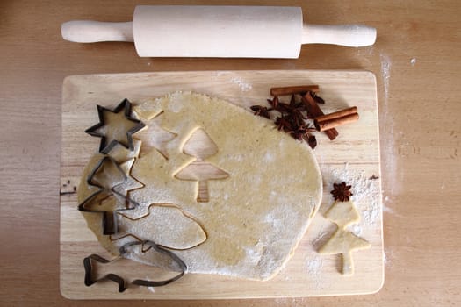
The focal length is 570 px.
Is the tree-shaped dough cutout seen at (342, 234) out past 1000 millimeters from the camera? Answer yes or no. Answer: no
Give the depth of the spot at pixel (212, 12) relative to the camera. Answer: 718 millimeters.
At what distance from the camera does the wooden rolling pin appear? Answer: 714 millimeters from the camera.
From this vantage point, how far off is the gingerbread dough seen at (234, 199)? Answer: 737 millimeters, roughly.
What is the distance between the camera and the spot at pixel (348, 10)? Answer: Somewhere near 772 millimeters.
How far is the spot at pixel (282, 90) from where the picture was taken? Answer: It's roughly 740 millimeters from the lens.
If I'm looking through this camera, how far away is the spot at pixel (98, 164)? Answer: It's about 727 millimeters away.
